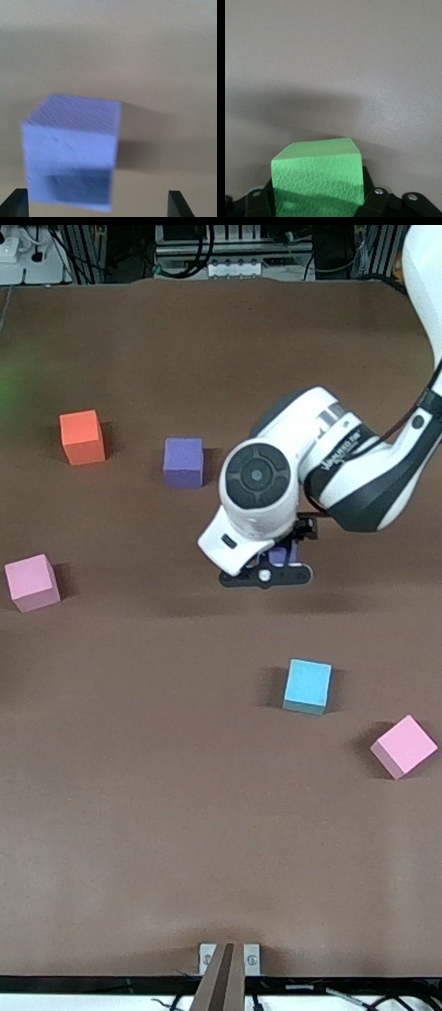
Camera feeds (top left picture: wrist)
Measured from the fingertips in the gripper frame, the purple block @ (72, 153) lies 1.5cm to the left, 3.8cm up and 1.2cm back.
